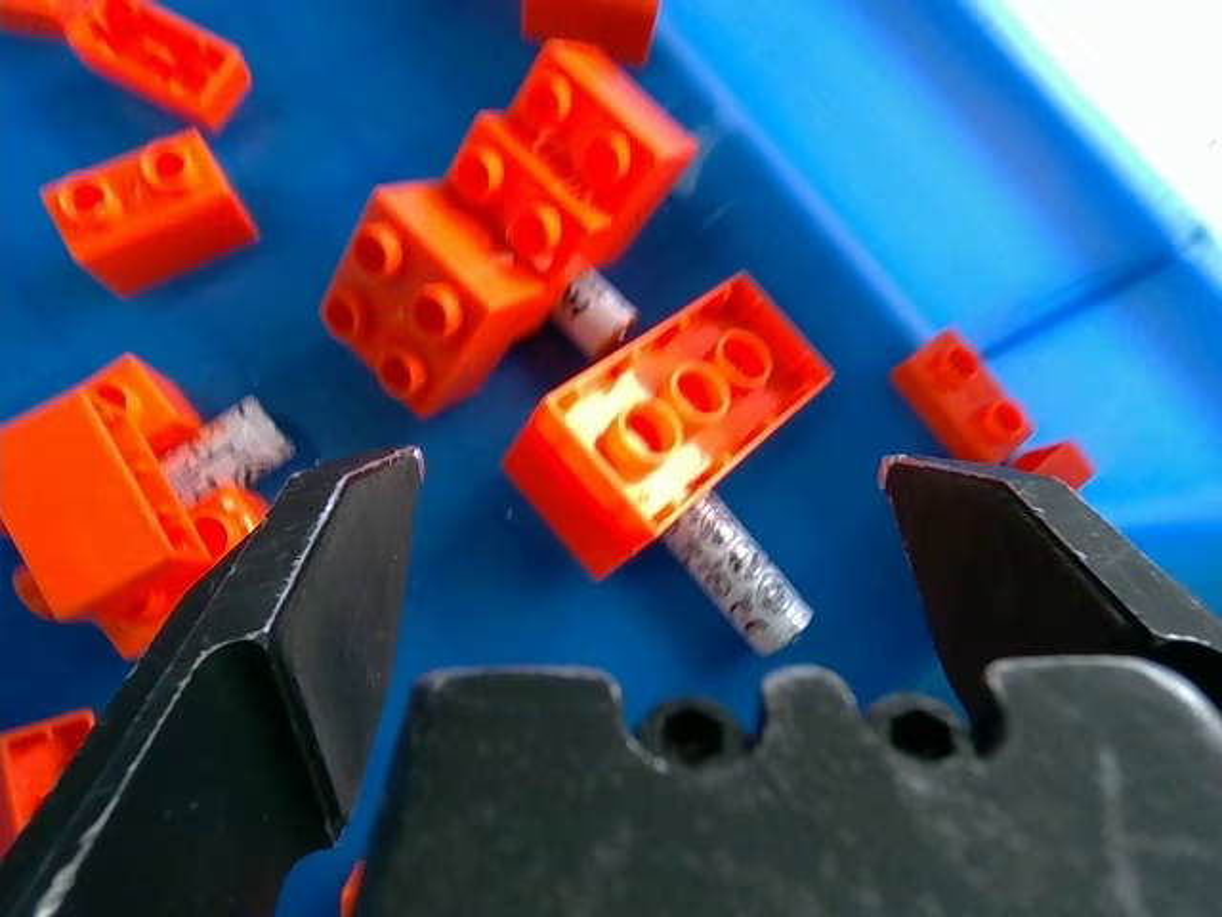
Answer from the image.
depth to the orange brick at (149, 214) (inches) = 5.5
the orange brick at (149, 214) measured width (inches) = 1.2
